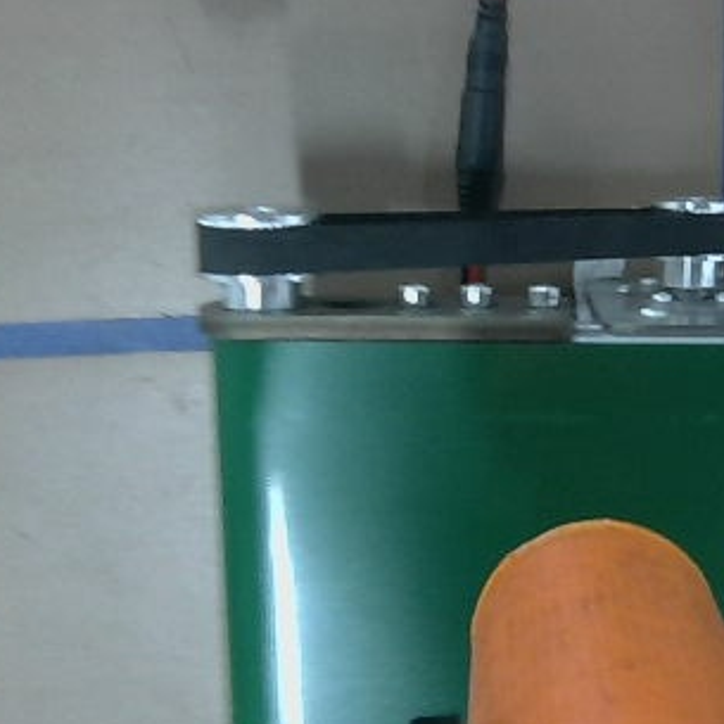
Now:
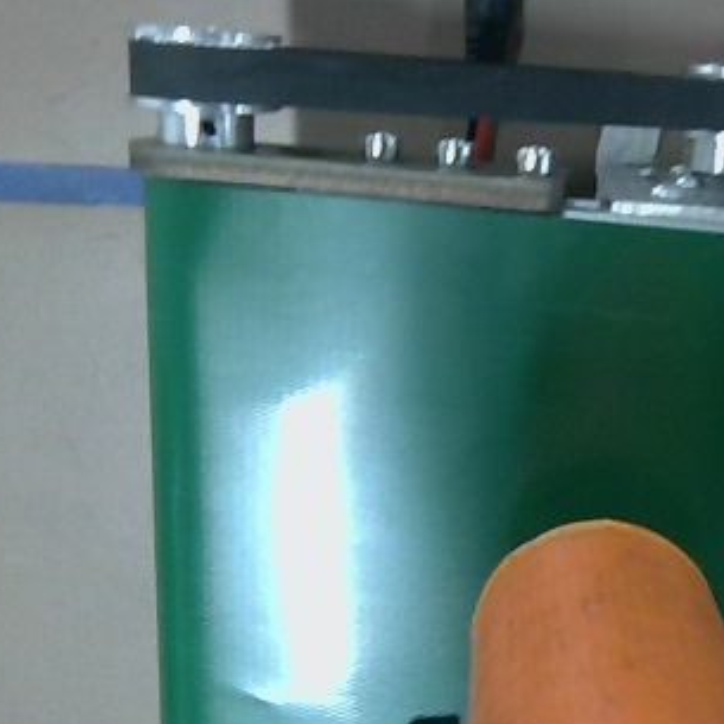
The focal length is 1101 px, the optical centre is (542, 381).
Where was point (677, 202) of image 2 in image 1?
[661, 319]
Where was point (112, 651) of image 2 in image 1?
out of view
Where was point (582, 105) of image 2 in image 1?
[572, 244]
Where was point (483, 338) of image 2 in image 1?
[513, 448]
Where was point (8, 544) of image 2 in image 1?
[53, 670]
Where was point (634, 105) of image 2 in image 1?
[617, 243]
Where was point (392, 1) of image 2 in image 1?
[388, 159]
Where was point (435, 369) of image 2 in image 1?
[474, 478]
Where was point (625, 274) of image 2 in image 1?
[628, 386]
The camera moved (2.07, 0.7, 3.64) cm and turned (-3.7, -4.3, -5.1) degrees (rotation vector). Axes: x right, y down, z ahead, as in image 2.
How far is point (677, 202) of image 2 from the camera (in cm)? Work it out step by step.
Same point in image 1: (661, 319)
Lens distortion: small
Corrected for the turn = (661, 319) rotated by (3.7, 4.3, 5.1) degrees = (755, 261)
Parallax in x = 755 − 677 = 78 px
Pixels from centre = 755 − 542 = 213 px
Depth = (focal length × move right − pixels from centre × move ahead) ÷ parallax = (1101 × 2.07 − 213 × 3.64) ÷ 78 = (2279.07 − 775.32) ÷ 78 = 1503.75 ÷ 78 = 19.3 cm
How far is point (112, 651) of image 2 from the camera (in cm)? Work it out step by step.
Same point in image 1: out of view, so can't triangulate
Depth by eye ≈ 30.4 cm
